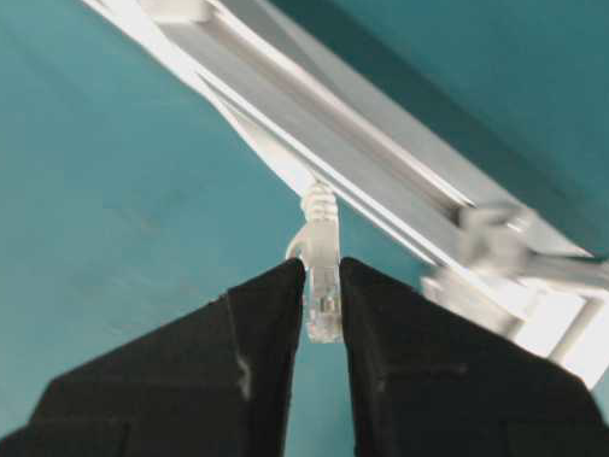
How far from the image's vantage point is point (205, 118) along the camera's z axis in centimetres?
25.9

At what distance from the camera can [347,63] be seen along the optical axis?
265 millimetres

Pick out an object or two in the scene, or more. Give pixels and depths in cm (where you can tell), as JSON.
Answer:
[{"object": "white cable", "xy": [318, 216]}, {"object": "clear plug", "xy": [323, 302]}, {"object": "teal table", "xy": [82, 199], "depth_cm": 25.4}]

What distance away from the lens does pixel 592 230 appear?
273 millimetres

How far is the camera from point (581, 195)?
0.27 m

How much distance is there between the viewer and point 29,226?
0.25 metres

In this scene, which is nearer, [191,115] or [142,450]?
[142,450]

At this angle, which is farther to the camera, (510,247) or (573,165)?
(573,165)

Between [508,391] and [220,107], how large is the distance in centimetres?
18.4

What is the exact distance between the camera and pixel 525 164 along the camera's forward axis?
0.888 ft

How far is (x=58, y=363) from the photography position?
0.825ft

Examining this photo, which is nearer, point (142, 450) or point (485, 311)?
point (142, 450)

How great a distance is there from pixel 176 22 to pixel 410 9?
0.272 feet

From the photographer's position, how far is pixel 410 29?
0.877 ft

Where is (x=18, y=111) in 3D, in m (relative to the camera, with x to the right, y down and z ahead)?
(-0.090, -0.037, 0.253)

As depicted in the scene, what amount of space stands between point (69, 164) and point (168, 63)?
0.04 meters

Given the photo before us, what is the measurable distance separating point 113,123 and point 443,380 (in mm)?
193

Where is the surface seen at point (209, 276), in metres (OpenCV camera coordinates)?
(-0.031, 0.016, 0.258)
